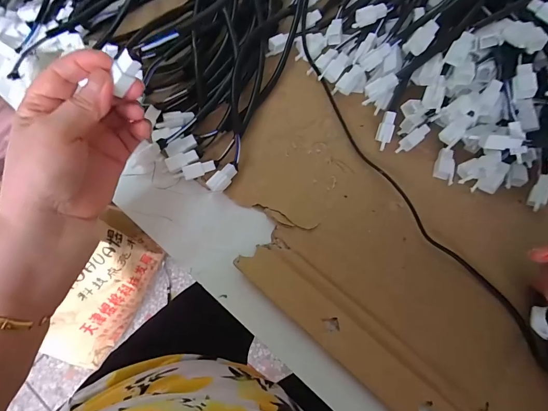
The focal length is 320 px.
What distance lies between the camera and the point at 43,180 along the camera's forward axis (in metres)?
0.20

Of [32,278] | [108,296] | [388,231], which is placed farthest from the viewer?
[108,296]

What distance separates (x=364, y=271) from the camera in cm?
28.6

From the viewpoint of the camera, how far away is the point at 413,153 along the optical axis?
330mm

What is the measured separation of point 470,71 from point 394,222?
164 mm

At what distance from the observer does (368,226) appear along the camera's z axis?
0.30 meters

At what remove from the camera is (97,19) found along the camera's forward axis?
1.140 feet

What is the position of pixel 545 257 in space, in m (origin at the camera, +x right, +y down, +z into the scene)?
(0.212, 0.040, 0.247)

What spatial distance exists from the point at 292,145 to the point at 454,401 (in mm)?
260

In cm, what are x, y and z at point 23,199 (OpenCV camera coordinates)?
(-15.5, -0.4, 19.6)

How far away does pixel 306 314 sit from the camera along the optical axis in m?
0.26

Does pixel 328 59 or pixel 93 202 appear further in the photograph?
pixel 328 59

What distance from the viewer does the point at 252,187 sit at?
309mm

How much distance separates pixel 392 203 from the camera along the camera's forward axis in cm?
30.2

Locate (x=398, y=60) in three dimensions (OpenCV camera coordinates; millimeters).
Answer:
(127, -147, 322)

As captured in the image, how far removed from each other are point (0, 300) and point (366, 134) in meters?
0.33

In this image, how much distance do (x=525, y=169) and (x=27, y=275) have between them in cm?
43.4

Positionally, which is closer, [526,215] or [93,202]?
[93,202]

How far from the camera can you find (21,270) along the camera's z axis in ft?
0.67

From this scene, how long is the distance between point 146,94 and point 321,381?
0.32m

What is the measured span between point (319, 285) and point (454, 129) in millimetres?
203

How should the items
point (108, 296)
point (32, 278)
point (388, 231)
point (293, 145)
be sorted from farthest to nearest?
point (108, 296) → point (293, 145) → point (388, 231) → point (32, 278)

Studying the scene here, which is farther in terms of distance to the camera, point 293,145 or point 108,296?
point 108,296
